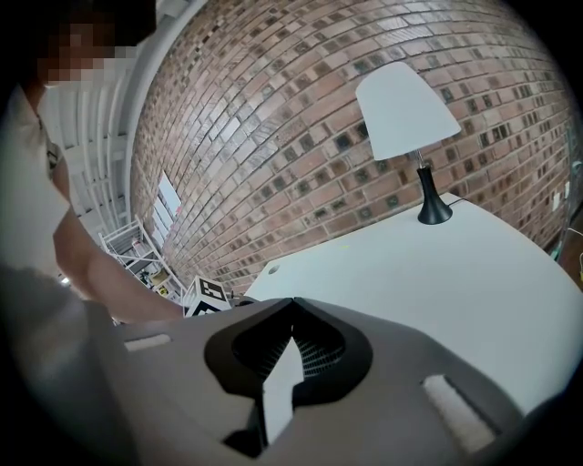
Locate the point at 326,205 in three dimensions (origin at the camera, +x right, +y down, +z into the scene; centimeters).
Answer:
(12.0, -9.6, 47.9)

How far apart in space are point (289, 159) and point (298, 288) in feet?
1.386

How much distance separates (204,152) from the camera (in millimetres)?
546

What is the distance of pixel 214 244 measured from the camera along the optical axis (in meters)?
0.829

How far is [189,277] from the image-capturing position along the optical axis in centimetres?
136.0

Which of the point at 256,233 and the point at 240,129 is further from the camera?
the point at 256,233

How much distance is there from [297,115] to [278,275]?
574 mm

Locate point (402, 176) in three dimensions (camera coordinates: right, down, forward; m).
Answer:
(0.342, -0.176, 0.347)

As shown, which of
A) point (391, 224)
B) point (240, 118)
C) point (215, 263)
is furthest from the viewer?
point (215, 263)

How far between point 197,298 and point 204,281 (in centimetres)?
5.6

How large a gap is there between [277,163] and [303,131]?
5.67 inches

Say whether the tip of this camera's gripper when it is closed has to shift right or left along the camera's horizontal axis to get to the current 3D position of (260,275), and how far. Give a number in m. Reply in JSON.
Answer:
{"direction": "left", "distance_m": 0.147}

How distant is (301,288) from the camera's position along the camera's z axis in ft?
1.215

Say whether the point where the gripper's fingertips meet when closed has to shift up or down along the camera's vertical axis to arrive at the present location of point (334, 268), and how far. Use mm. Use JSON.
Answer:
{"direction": "down", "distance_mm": 49}

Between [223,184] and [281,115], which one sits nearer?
[281,115]

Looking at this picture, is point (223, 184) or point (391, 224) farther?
point (223, 184)

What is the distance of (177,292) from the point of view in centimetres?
172.3

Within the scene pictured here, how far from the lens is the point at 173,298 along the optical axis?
1558 mm

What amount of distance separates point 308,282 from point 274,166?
41.6 centimetres

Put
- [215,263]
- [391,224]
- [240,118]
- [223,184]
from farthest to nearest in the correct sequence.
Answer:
[215,263] → [223,184] → [240,118] → [391,224]

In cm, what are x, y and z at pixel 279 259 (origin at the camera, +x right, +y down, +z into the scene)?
(-6.6, 13.4, 65.2)

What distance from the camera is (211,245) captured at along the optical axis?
2.779ft

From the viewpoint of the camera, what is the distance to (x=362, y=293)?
0.802 ft

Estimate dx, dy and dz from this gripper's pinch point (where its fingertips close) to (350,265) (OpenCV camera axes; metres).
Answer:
(0.157, 0.034, 0.233)

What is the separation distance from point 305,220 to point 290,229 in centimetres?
8.3

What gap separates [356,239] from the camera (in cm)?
42.8

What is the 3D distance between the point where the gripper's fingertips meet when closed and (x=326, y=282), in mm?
259
